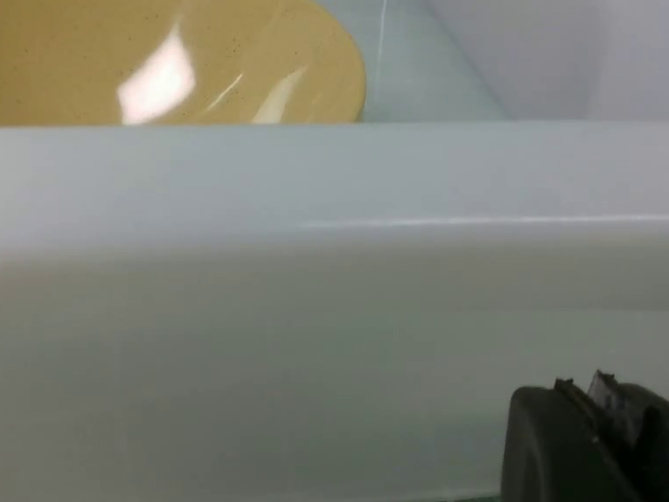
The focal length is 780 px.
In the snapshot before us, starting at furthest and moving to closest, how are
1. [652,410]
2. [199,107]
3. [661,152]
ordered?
[199,107]
[661,152]
[652,410]

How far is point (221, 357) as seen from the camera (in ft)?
0.489

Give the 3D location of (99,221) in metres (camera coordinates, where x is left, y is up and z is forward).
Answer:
(0.036, 0.004, 0.118)

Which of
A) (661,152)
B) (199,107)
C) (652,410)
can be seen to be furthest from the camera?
(199,107)

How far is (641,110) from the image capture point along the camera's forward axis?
1.111 ft

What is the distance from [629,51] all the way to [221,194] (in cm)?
27.6

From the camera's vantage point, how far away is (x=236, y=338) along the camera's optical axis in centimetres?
14.4

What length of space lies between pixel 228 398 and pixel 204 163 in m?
0.060

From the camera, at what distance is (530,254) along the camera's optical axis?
5.20 inches

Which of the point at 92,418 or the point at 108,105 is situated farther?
the point at 108,105

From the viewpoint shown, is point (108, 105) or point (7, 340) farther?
point (108, 105)

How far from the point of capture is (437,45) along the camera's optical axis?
50.9 cm

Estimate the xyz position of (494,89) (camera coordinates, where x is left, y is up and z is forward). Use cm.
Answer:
(-9.2, 9.3, 46.1)

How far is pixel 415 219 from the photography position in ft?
0.409

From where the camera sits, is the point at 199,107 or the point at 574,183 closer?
the point at 574,183

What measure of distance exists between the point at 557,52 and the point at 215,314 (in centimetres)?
31.3

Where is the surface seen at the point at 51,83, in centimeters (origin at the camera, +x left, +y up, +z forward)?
(12.4, 7.4, 33.9)

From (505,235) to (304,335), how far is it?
4.2 centimetres

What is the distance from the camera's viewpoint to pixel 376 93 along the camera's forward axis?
1.480 feet

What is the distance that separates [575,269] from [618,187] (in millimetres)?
15

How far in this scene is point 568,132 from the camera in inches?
5.66

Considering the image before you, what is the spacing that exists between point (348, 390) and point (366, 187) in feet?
0.198

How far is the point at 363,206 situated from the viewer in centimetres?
12.4
